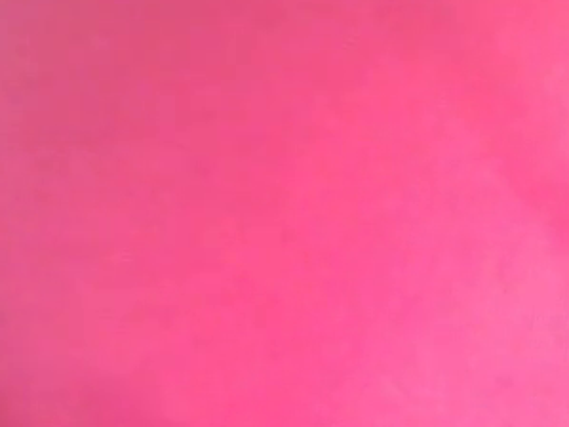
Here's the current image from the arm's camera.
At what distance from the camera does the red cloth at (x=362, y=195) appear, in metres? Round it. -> About 0.15 m
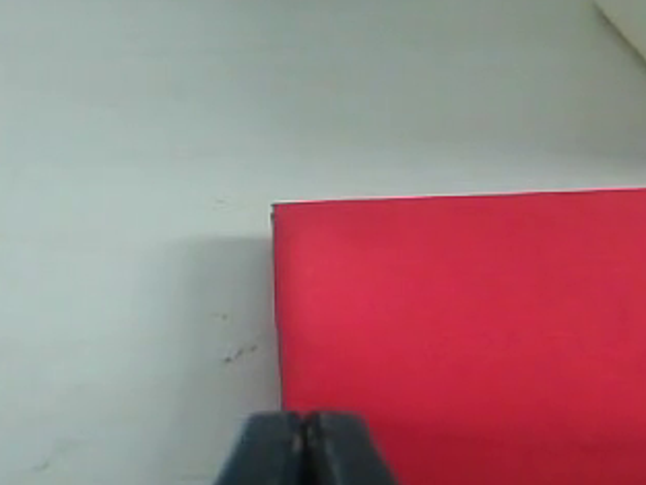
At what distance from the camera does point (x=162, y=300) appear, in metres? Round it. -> About 0.40 m
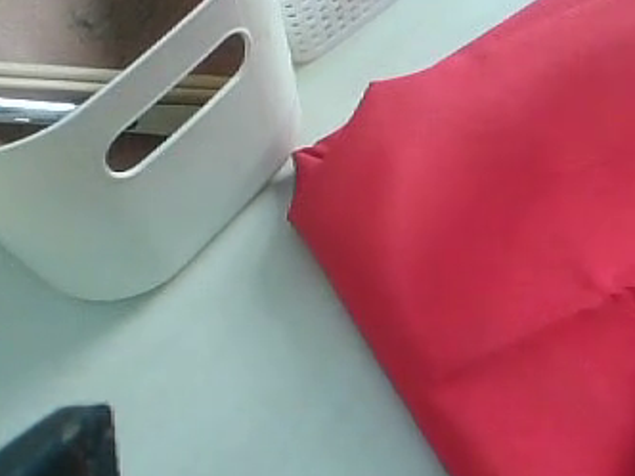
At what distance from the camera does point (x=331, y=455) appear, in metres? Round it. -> About 0.41 m
